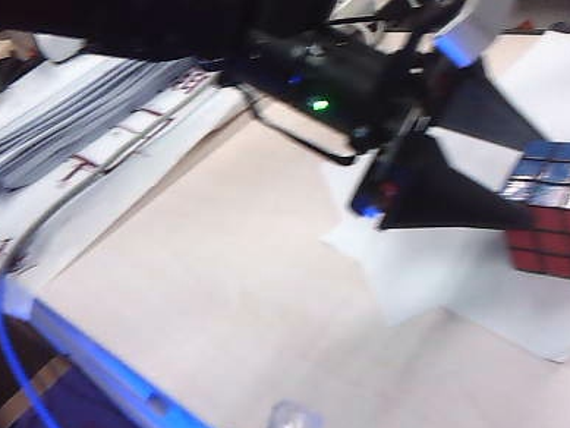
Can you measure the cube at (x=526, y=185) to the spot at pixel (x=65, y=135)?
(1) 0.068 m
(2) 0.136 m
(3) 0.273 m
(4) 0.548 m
(4) 0.548 m
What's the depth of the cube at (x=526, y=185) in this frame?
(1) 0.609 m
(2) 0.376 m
(2) 0.376 m
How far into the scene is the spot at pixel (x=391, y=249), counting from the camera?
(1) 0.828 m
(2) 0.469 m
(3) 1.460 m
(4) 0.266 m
(2) 0.469 m
